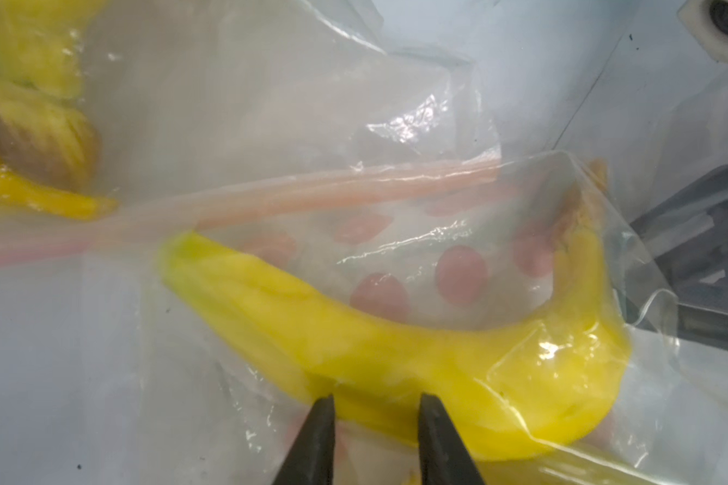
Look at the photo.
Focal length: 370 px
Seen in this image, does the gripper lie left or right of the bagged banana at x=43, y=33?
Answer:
Right
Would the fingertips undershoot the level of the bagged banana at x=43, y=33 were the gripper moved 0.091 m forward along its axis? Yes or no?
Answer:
No
